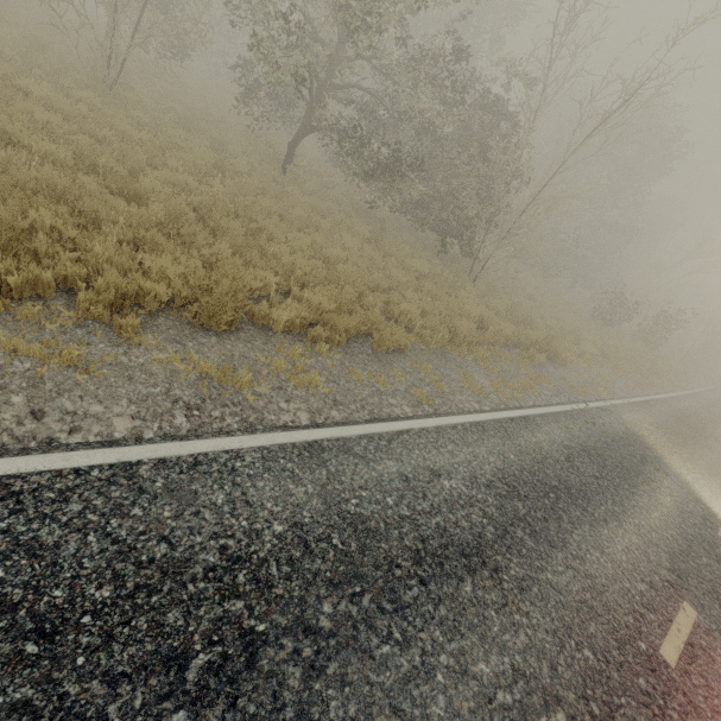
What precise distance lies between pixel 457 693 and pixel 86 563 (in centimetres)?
282

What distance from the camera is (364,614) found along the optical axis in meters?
2.98

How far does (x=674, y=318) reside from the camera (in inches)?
1007

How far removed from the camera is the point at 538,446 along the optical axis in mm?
6969

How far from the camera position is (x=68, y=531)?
2522mm

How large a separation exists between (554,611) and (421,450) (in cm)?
220

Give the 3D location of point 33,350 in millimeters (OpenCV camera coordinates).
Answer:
(-3239, -90, 3710)

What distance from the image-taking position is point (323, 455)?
4247mm

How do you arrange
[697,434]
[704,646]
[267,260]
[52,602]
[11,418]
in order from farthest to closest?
[697,434] → [267,260] → [704,646] → [11,418] → [52,602]

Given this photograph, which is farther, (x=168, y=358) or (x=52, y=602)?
(x=168, y=358)

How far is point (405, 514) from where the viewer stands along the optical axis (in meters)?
4.06

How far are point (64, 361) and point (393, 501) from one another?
3.67 m

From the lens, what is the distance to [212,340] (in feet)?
17.1

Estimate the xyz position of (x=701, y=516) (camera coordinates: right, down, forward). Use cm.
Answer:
(695, 319, 783)

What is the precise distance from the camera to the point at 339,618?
2.87 metres

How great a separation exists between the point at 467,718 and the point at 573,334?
17.5 m

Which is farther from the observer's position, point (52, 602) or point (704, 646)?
point (704, 646)

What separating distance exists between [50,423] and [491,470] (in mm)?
5245

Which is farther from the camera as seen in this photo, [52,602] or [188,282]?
[188,282]

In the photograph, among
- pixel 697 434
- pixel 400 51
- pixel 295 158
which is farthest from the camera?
pixel 400 51

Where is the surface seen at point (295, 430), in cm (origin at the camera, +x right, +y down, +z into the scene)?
(-76, 82, 440)

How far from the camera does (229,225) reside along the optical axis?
26.8 feet
